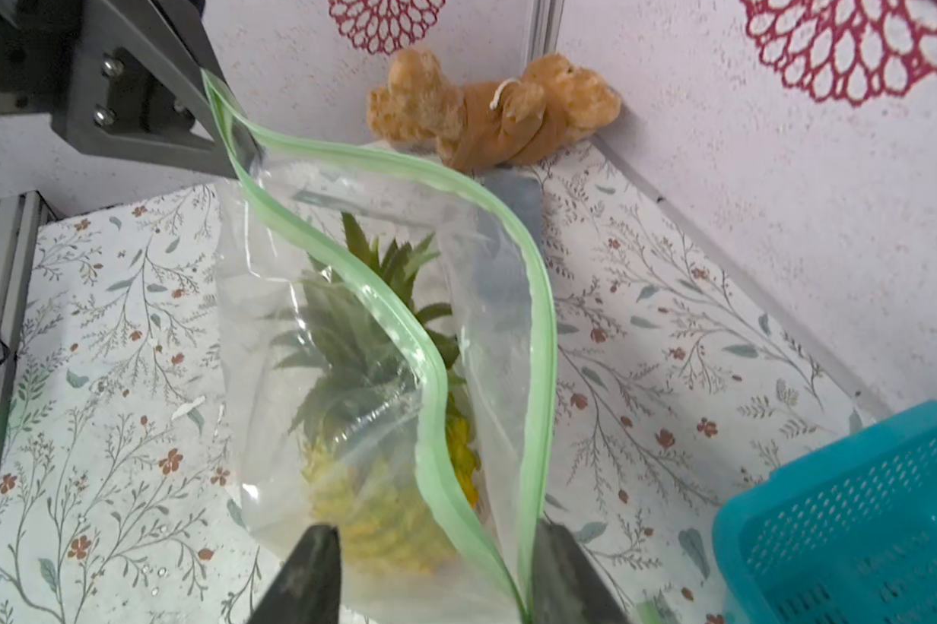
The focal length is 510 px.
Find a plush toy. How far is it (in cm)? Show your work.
Pixel: (506, 121)
Edge pixels: (368, 106), (616, 116)
Span in pixels = √((616 − 368)² + (116 − 106)²) = 248 px
True span ≈ 30.9 cm
Depth = focal length × true span / span in pixels = 510 × 30.9 / 248 = 63.5 cm
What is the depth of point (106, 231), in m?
0.61
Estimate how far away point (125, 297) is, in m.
0.55
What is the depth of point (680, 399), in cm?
46.3
